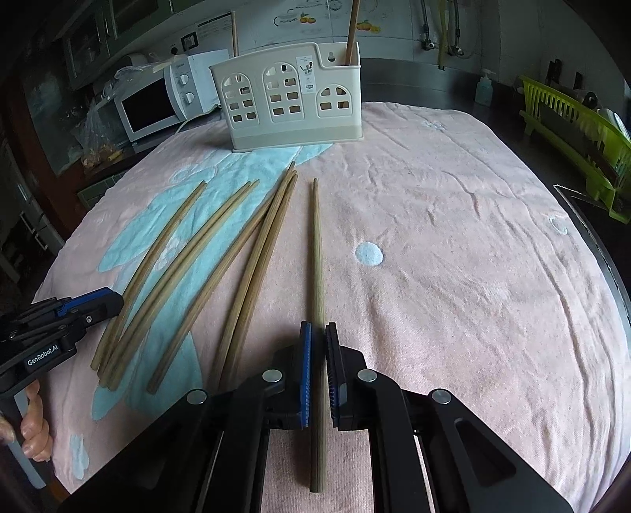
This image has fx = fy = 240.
closer to camera: the surface at (405, 388) or the surface at (282, 257)?
Answer:
The surface at (405, 388) is the nearer one.
I'd like the distance from the camera to the surface at (182, 297).
Answer:
It's roughly 16.1 cm from the lens.
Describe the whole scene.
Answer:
Thin wooden sticks lie on a pink cloth with light blue patches, with one stick between the jaws of a black gripper. A pale plastic basket with cut-out windows stands at the far edge of the cloth. Behind it are a white microwave on the left and a green rack on the right, and another black gripper device and some fingers show at the left edge.
What is the distance between the camera and the single chopstick at (318, 296)?
Answer:
Somewhere near 14.6 cm.
In this picture, how far from the camera is the holder at (292, 103)?
Answer:
25.6 cm, roughly.
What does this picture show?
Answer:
A black gripper is positioned around a thin wooden stick on a pink and blue cloth in a kitchen, with more sticks lying to the left and a pale basket behind.
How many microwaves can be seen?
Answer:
One microwave
